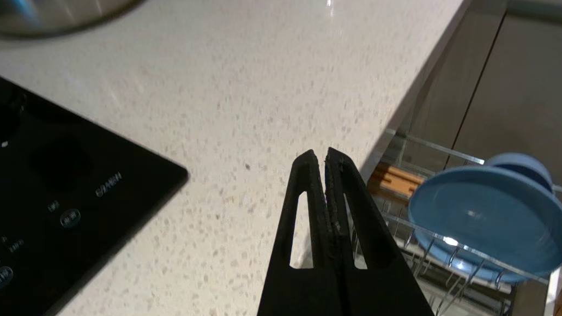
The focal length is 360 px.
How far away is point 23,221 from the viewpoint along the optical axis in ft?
0.746

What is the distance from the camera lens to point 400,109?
0.278 meters

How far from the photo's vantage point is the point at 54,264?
0.204 meters

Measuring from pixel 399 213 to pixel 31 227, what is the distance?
51.2 cm

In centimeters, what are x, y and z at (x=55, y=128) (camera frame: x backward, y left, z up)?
(-29.0, 18.2, 2.3)

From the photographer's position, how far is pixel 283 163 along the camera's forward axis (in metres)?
0.245

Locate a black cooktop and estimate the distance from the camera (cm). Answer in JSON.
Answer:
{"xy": [24, 207], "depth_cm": 23.5}

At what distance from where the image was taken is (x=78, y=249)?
209 mm

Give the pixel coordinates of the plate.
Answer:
(490,224)

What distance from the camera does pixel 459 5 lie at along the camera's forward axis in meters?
0.357

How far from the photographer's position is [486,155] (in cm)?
69.4

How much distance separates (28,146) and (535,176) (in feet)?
1.976

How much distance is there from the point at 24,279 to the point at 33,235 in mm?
30

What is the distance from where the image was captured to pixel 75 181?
0.809ft

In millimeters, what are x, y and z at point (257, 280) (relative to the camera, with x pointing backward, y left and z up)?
(-191, 13, -67)
